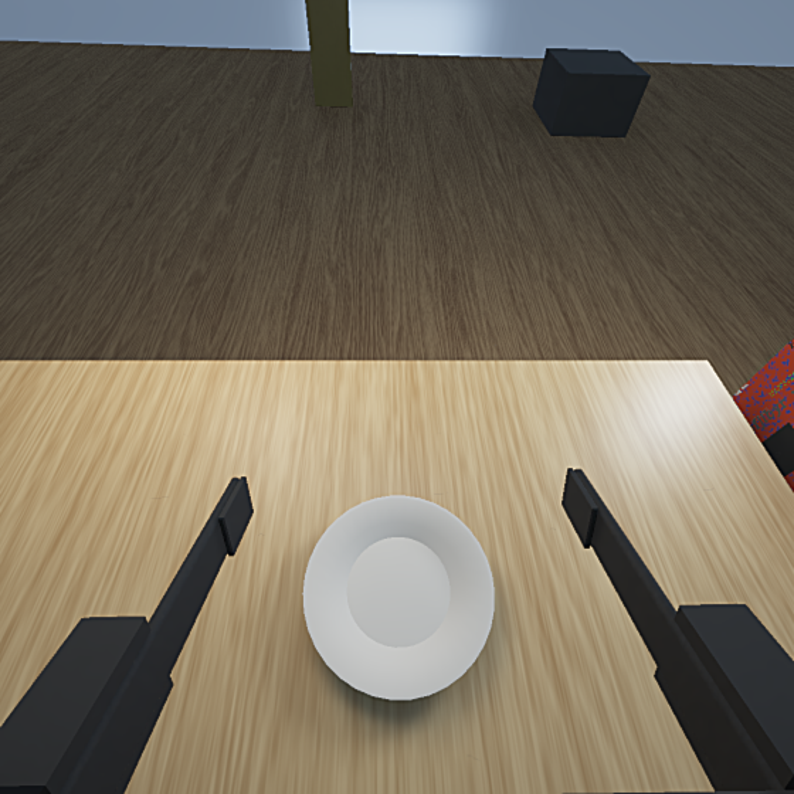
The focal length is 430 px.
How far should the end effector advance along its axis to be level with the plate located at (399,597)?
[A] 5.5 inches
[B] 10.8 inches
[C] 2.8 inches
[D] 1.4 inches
[A] 5.5 inches
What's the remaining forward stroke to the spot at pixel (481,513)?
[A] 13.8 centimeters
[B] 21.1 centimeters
[B] 21.1 centimeters
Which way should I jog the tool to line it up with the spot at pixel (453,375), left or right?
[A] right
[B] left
[A] right
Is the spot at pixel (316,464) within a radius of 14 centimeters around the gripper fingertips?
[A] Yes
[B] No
[B] No
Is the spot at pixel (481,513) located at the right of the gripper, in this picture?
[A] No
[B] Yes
[B] Yes
